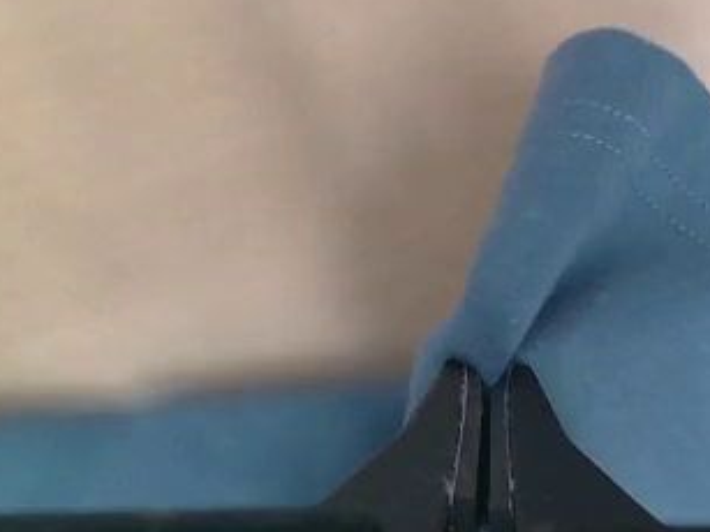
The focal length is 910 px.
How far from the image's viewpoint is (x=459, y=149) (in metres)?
0.262

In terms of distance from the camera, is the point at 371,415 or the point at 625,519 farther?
the point at 371,415

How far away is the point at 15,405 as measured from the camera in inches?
11.70

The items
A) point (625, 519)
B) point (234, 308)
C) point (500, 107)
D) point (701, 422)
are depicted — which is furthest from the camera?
point (234, 308)

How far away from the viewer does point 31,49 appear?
27.9cm

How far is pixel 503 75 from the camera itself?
25.7cm

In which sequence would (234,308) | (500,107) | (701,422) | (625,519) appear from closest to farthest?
(625,519) → (701,422) → (500,107) → (234,308)

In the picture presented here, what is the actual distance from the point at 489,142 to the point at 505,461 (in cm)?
17.3

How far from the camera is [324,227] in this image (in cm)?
27.3

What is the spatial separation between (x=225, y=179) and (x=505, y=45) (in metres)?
0.090

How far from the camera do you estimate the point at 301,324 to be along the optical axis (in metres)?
0.278

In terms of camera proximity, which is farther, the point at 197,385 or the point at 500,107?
the point at 197,385

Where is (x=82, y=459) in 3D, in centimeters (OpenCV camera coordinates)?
(-8.2, 5.9, 29.4)

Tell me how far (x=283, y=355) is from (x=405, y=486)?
0.622ft

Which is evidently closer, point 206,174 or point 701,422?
point 701,422

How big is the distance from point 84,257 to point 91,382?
3.9cm

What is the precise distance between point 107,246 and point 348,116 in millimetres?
82

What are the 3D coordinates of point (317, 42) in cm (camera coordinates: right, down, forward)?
(-1.0, -6.4, 26.5)

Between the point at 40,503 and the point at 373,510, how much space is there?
238 mm

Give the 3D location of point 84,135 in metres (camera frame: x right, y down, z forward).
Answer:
(-0.077, -0.038, 0.280)

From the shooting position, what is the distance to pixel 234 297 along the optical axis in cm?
28.0

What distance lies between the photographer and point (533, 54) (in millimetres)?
255

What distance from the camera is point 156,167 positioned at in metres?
0.278
